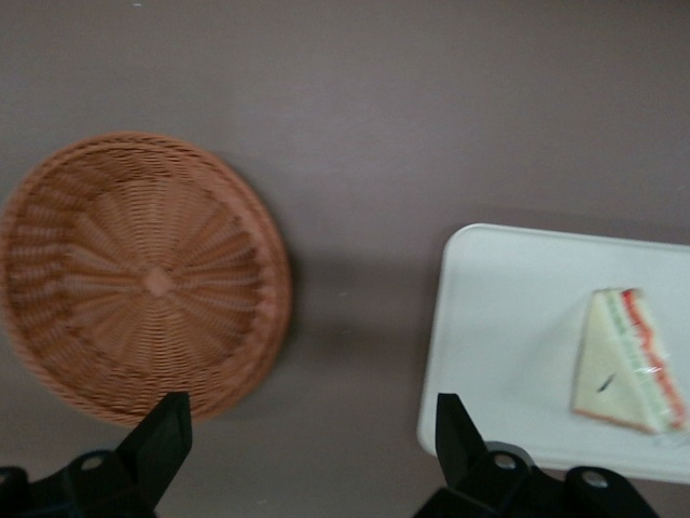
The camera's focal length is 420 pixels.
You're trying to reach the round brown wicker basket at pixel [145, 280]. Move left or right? left
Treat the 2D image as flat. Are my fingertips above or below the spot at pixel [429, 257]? below
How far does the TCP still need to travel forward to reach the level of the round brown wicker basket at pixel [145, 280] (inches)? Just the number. 11.2
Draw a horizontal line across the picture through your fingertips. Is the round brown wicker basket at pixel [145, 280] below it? no
